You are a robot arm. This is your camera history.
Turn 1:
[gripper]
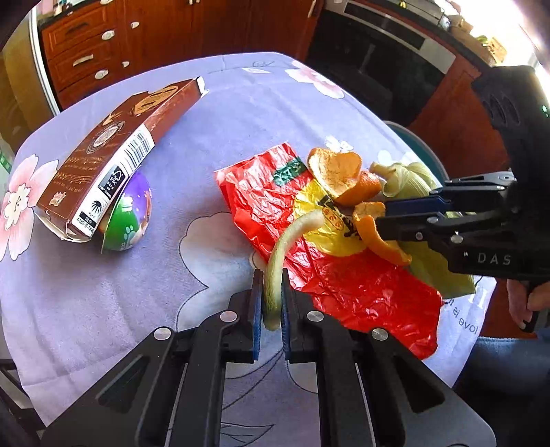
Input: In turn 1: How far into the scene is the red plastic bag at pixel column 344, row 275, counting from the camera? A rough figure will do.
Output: 5in
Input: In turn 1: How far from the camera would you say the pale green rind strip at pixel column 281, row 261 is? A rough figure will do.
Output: 4in
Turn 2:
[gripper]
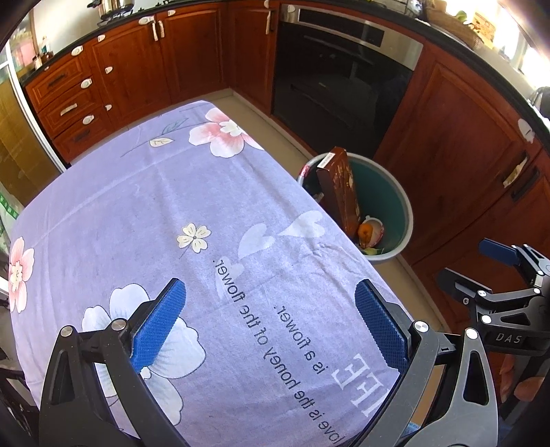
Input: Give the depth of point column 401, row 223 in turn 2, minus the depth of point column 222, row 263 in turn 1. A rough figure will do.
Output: 9in
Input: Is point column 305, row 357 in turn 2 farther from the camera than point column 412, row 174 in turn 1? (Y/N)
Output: Y
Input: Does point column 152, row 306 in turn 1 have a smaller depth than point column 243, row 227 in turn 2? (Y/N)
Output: Y
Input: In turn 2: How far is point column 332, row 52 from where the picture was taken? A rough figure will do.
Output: 20in
